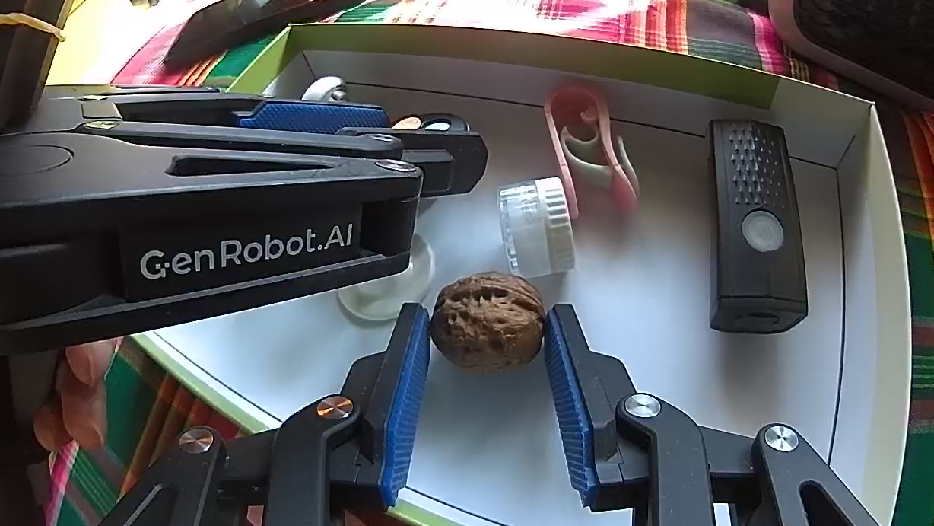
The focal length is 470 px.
(1) To end up at the walnut, should the black remote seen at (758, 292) be nudged left or right?
Options: left | right
Solution: left
(2) Is the walnut wider than 60 mm across?
Options: Yes | No
Solution: No
